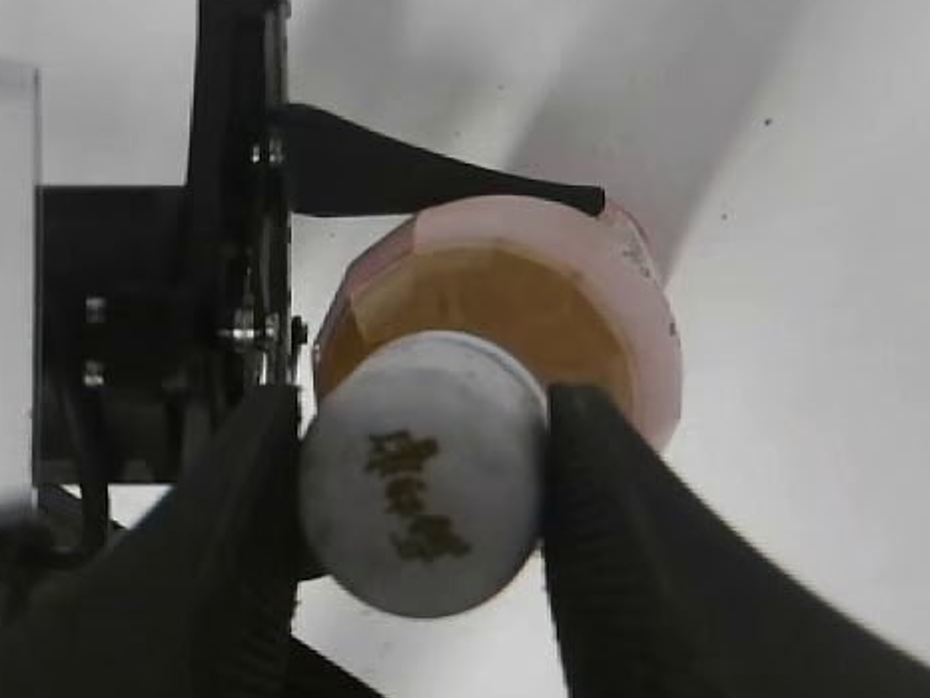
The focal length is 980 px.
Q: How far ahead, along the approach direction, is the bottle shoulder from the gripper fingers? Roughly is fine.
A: 31 millimeters
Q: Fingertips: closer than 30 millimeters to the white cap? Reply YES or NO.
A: YES
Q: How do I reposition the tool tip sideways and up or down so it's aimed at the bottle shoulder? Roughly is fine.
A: 25 millimeters right / 5 millimeters up
